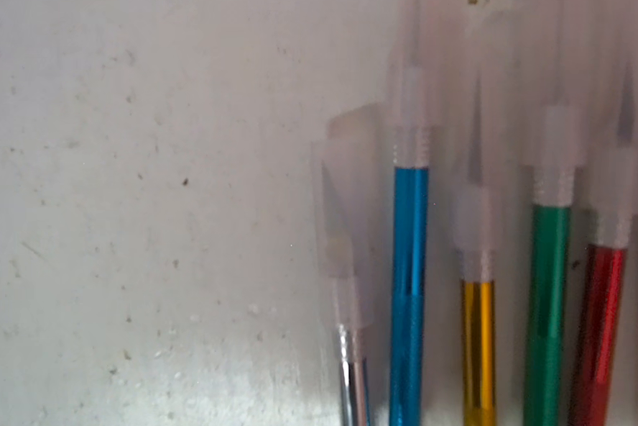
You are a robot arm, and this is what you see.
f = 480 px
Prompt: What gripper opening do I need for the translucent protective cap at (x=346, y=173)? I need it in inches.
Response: 0.6

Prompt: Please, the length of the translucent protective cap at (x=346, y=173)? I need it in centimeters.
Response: 5.0

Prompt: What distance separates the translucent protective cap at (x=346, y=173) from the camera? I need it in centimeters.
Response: 11.8

